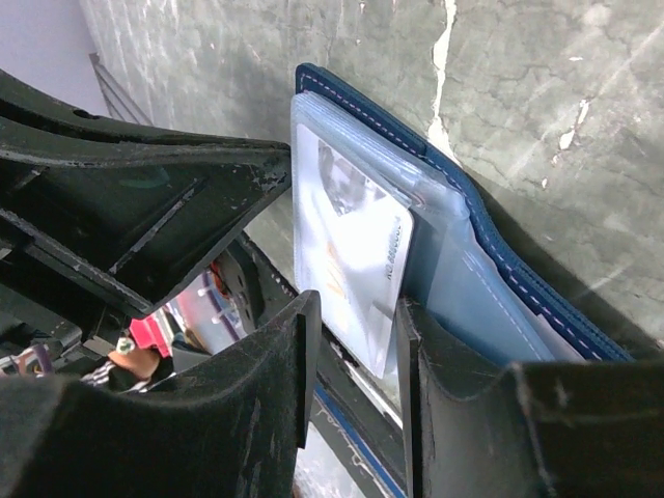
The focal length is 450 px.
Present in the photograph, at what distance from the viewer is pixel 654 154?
0.234 ft

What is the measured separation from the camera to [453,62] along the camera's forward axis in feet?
0.33

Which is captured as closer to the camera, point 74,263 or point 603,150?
point 603,150

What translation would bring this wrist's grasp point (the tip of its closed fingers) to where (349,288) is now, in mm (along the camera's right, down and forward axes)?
(-3, -4, 11)

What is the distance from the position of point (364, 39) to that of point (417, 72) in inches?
0.88

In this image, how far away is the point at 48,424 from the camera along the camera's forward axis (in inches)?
1.35

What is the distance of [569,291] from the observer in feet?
0.32

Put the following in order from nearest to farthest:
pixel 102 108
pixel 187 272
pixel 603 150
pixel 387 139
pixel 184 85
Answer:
1. pixel 603 150
2. pixel 387 139
3. pixel 187 272
4. pixel 184 85
5. pixel 102 108

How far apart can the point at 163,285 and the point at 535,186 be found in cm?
14.7

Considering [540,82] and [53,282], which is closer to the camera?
[540,82]

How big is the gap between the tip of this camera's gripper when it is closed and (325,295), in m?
0.03

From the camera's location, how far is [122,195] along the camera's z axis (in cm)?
17.0

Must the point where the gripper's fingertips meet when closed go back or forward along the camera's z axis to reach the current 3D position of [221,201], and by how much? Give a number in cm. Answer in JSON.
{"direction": "forward", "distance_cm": 3.1}

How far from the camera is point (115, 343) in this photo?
170 millimetres

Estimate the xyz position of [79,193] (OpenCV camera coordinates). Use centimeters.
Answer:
(-8.8, -1.9, 16.6)

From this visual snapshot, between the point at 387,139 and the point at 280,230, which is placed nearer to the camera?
the point at 387,139

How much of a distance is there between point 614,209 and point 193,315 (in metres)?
0.68

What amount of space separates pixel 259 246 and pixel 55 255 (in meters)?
0.13

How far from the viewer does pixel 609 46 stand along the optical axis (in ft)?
0.23

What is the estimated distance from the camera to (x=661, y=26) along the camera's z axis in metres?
0.06

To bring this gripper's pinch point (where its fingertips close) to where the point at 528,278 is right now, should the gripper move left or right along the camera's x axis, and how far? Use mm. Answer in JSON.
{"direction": "right", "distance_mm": 37}

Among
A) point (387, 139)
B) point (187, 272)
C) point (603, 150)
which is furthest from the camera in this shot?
point (187, 272)

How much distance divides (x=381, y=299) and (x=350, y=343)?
42 millimetres

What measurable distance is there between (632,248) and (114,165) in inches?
6.05

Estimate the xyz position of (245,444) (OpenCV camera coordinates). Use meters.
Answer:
(-0.013, 0.029, 0.068)

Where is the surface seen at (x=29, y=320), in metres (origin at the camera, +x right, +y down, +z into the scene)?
(-0.103, 0.024, 0.164)

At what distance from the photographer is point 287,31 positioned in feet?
0.52
